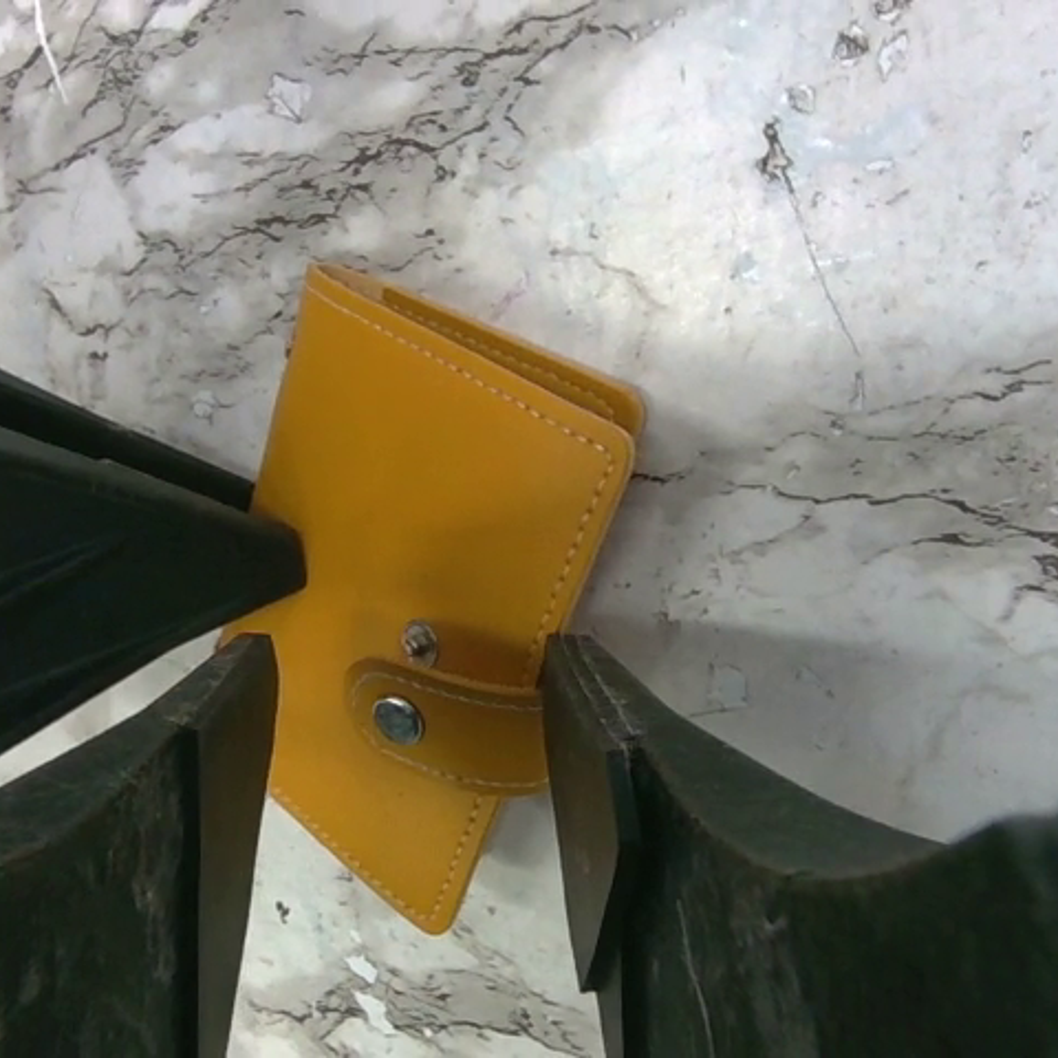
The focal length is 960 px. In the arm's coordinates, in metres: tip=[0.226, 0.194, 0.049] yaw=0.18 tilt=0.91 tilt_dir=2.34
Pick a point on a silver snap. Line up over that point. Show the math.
Silver snap: at (397, 717)
Spot straight below the gripper: (476, 628)
Gap right in the image ≈ -0.013 m
Gap up in the image ≈ -0.018 m
Image right, in the arm's axes = (cos(yaw), sin(yaw)) = (cos(0.18), sin(0.18)) = (0.984, 0.179)
Image up, in the arm's axes = (-sin(yaw), cos(yaw)) = (-0.179, 0.984)
Move = gap right · image right + gap up · image up = -0.013 · (0.984, 0.179) + (-0.018) · (-0.179, 0.984) = (-0.010, -0.020) m
Goal = tip + move = (0.226, 0.194) + (-0.010, -0.020) = (0.216, 0.174) m
Distance to move = √((-0.010)² + (-0.020)²) = 0.022 m
Lined up before moving (within 0.02 m)? 0.022 ≥ 0.02, so no
